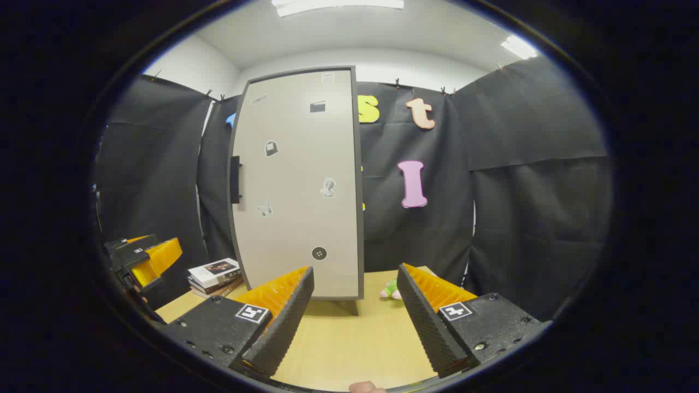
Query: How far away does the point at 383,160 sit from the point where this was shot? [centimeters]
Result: 93.7
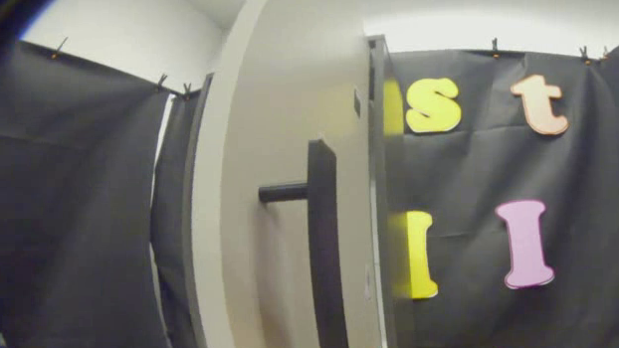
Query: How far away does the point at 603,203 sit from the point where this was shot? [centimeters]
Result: 55.9
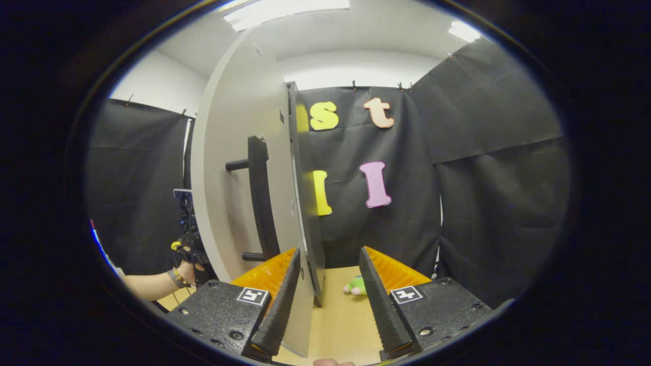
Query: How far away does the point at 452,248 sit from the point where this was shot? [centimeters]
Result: 71.4
